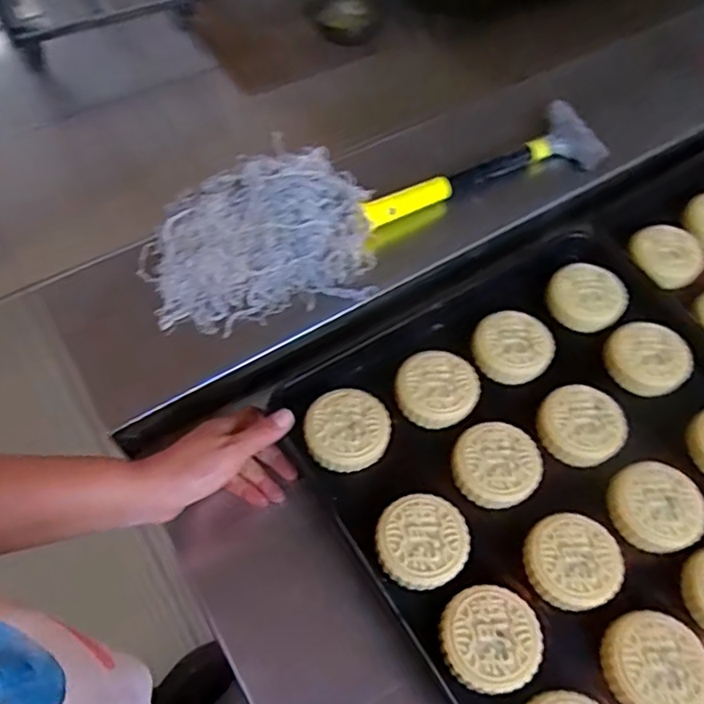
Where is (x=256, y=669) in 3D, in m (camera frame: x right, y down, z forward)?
(-0.074, 0.245, 0.476)

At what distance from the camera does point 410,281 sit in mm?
616

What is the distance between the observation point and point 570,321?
0.620 meters

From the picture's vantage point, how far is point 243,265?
0.576 meters

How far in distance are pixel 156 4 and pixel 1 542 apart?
227.9cm

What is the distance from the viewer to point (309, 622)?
49.2 cm

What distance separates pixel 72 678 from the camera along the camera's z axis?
0.264 m

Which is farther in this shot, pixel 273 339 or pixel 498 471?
pixel 273 339

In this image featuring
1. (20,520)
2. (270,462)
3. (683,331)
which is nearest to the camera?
(20,520)

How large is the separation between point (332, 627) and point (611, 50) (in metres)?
0.799

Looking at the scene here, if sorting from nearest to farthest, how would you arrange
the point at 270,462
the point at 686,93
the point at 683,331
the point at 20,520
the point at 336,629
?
the point at 20,520
the point at 336,629
the point at 270,462
the point at 683,331
the point at 686,93

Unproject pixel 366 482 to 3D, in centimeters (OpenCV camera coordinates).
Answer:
(1.3, 11.2, 52.9)

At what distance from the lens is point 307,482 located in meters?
0.536

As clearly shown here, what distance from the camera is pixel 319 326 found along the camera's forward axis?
0.579m

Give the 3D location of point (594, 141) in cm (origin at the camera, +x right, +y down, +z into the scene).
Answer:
(27.6, -24.0, 70.1)

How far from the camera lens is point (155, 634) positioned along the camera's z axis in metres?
1.195

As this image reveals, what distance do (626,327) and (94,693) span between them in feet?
1.753

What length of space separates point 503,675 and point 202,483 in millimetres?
254

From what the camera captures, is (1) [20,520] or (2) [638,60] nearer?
(1) [20,520]

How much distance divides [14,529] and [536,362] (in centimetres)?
44.1

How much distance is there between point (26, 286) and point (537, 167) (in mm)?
1419

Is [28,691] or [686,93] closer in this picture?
[28,691]

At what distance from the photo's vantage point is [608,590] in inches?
18.64
